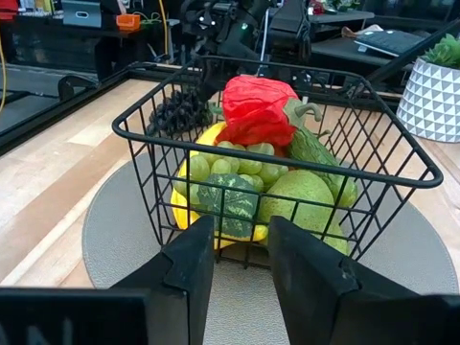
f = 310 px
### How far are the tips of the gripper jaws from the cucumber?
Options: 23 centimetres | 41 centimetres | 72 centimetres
23 centimetres

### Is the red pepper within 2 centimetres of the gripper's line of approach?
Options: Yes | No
No

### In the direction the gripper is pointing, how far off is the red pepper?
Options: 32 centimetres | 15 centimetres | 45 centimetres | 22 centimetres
22 centimetres

